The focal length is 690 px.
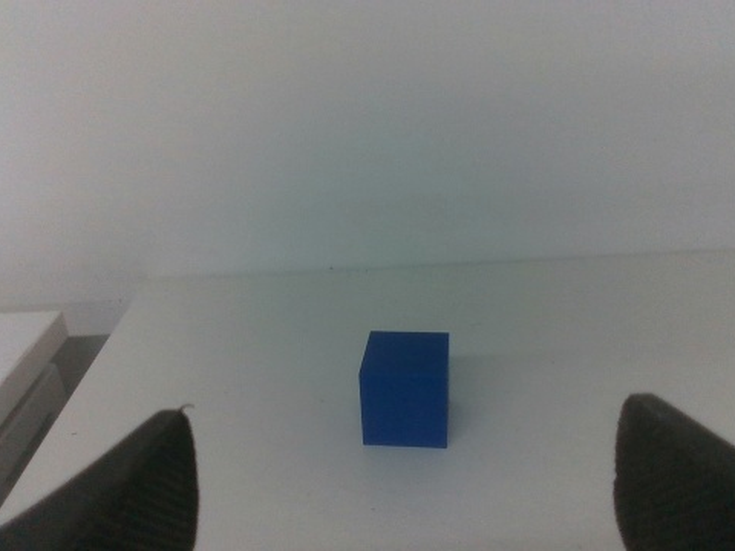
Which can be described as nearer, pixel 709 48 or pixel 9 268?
pixel 709 48

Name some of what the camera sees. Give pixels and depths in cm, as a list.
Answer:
- blue cube [406,389]: 39.5 cm

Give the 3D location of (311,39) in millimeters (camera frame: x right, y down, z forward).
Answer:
(-44, -188, 553)

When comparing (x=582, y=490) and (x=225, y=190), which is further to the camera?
(x=225, y=190)

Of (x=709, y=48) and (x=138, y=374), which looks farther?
(x=709, y=48)

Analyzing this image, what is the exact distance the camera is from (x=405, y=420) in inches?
15.85

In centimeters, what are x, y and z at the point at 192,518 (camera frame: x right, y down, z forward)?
(-2.9, 4.1, 11.7)

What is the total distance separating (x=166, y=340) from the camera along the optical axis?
544 mm

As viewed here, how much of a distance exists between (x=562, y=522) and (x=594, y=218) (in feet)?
1.103

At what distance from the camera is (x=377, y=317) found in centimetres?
55.9

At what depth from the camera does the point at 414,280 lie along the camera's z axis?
613 mm

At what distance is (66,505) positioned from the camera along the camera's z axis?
87mm

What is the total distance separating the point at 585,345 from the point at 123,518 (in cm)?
45.3

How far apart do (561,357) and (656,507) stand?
40.1 centimetres

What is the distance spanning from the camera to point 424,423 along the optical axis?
40.2cm

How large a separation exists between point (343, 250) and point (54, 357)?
10.25 inches

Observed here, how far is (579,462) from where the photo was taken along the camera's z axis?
39.3cm

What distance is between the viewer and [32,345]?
54.6 centimetres
